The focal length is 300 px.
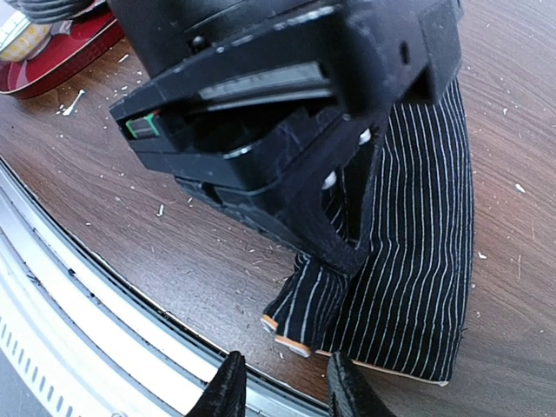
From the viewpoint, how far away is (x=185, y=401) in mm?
145

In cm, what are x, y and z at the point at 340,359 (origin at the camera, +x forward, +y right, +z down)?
(8.2, 1.8, 4.7)

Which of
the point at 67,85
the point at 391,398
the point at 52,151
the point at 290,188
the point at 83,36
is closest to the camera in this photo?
the point at 290,188

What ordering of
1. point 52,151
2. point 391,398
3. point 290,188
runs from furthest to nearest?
1. point 52,151
2. point 391,398
3. point 290,188

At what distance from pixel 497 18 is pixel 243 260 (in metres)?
0.36

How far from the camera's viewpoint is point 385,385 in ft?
0.46

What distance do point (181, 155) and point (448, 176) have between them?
0.518 feet

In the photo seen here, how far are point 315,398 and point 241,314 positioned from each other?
65 mm

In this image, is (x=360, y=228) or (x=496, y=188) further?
(x=496, y=188)

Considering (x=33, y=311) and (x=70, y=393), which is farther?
(x=33, y=311)

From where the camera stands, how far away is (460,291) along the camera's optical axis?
145mm

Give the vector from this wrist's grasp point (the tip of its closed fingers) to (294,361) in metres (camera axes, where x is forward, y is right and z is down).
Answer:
(0.057, 0.006, 0.031)

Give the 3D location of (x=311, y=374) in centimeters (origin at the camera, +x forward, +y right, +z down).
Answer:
(14.6, 1.6, 9.4)

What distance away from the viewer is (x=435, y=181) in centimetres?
16.1

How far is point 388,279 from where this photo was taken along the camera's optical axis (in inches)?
6.02

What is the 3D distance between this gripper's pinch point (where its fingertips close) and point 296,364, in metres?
0.07

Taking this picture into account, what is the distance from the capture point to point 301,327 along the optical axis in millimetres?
100

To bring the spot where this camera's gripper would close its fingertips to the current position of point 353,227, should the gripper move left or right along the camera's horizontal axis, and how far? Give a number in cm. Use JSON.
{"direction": "right", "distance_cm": 2.6}

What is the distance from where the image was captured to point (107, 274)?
17.6 cm

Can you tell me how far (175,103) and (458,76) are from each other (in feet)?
0.77

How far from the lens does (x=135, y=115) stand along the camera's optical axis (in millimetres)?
73

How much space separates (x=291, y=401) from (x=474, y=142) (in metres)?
0.21

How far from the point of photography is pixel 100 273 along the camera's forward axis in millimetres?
176

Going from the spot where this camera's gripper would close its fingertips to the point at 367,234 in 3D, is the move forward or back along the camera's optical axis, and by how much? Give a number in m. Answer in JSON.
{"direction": "forward", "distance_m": 0.026}

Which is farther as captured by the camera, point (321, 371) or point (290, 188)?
point (321, 371)

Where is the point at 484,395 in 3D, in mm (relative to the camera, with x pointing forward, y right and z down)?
(127, 126, 117)

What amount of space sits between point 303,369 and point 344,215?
0.09 meters
